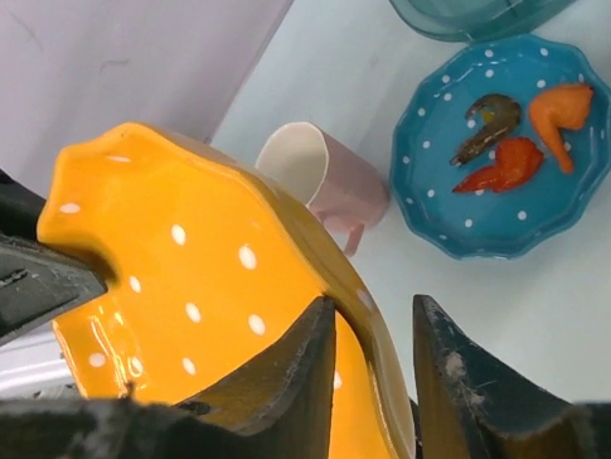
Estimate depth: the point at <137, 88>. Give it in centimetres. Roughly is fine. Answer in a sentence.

That's 71 centimeters.

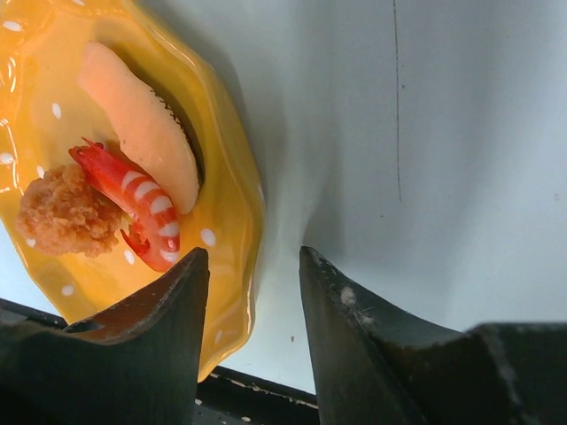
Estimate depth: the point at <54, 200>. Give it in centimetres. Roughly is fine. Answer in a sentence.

That's 15 centimeters.

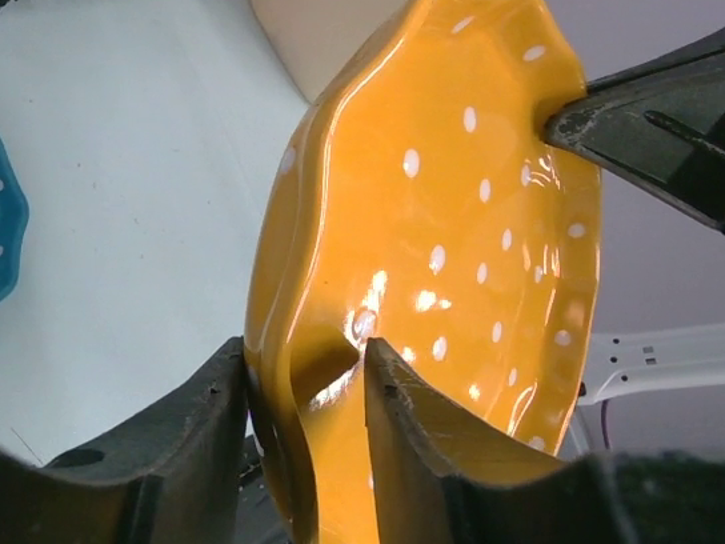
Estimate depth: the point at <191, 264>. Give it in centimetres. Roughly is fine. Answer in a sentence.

That's 45 centimeters.

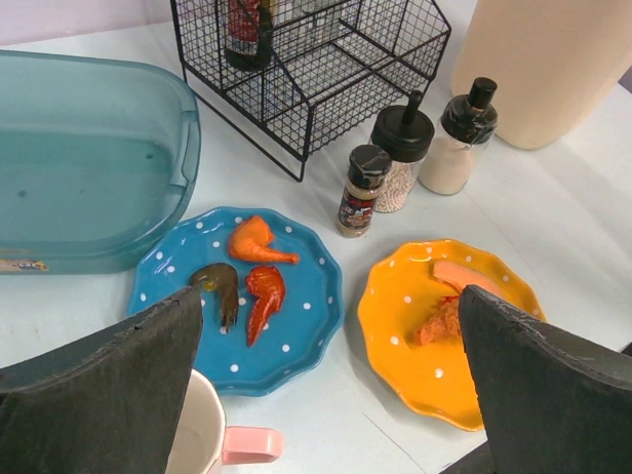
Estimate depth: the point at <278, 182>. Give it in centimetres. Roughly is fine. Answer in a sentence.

That's 53 centimeters.

